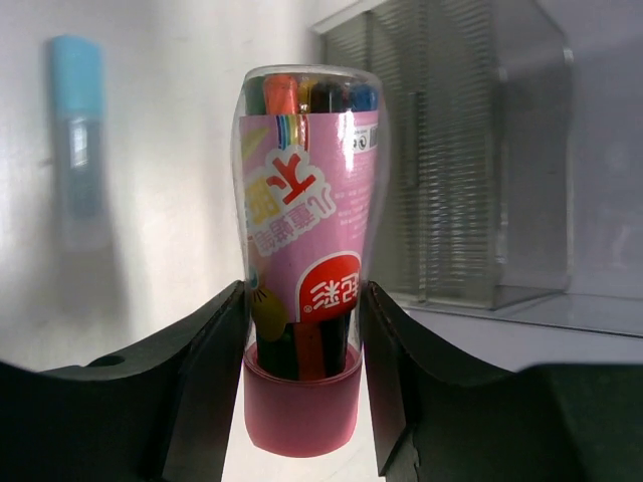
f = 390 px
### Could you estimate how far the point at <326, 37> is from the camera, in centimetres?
35.1cm

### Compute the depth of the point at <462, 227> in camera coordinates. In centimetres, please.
25.4cm

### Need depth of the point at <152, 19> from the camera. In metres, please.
0.261m

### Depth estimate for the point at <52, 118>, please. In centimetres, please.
22.1cm

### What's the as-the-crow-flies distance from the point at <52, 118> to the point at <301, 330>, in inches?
8.0in

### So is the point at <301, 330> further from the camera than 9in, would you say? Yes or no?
no

